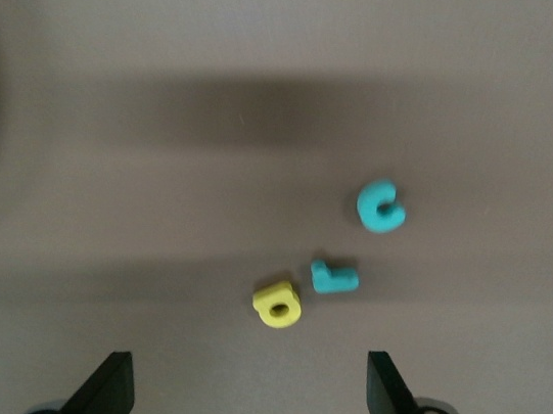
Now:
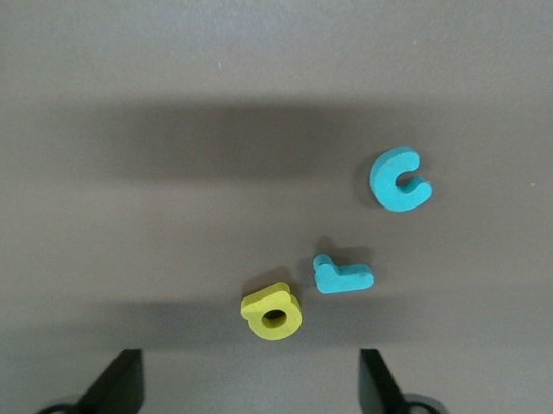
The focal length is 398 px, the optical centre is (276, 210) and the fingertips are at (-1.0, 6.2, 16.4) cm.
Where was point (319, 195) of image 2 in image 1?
[316, 215]
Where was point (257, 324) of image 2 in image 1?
[265, 314]
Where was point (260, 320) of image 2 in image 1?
[267, 311]
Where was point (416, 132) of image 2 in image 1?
[394, 168]
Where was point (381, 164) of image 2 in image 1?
[367, 191]
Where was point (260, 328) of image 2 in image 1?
[267, 317]
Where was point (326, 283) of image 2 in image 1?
[321, 284]
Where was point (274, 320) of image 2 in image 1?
[279, 312]
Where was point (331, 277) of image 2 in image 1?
[325, 279]
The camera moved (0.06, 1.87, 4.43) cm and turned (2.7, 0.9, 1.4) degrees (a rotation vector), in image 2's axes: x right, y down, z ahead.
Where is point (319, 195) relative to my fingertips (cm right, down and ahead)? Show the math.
Same point in image 1: (316, 215)
Lens distortion: small
Without the rotation = (316, 215) rotated by (-2.7, -0.9, -1.4) degrees = (310, 233)
Disparity in y = 233 - 195 = 38 px
Pixels from centre = 233 - 210 = 23 px
Depth = (focal length * move down - pixels from centre * move ahead) / disparity = (398 * 1.87 - 23 * 4.43) / 38 = (744.26 - 101.89) / 38 = 642.37 / 38 = 16.9 cm
Right of the camera = (x - centre x) * depth / focal length = (319 - 276) * 16.9 / 398 = 1.8 cm
Down from the camera = (y - centre y) * depth / focal length = (195 - 210) * 16.9 / 398 = -0.6 cm
Offset = (right, down, depth) - fingertips = (1.8, -0.6, 16.9) - (-1.0, 6.2, 16.4) = (2.8, -6.8, 0.5) cm
Is that point where the fingertips would close? no
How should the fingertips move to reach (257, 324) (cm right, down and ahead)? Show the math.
Same point in image 1: (265, 314)
Lens distortion: small
Without the rotation = (265, 314) rotated by (-2.7, -0.9, -1.4) degrees = (261, 335)
Disparity in y = 335 - 324 = 11 px
Pixels from centre = 335 - 210 = 125 px
Depth = (focal length * move down - pixels from centre * move ahead) / disparity = (398 * 1.87 - 125 * 4.43) / 11 = (744.26 - 553.75) / 11 = 190.51 / 11 = 17.3 cm
Right of the camera = (x - centre x) * depth / focal length = (257 - 276) * 17.3 / 398 = -0.8 cm
Down from the camera = (y - centre y) * depth / focal length = (324 - 210) * 17.3 / 398 = 5.0 cm
Offset = (right, down, depth) - fingertips = (-0.8, 5.0, 17.3) - (-1.0, 6.2, 16.4) = (0.2, -1.2, 0.9) cm
Is that point where the fingertips would close? maybe
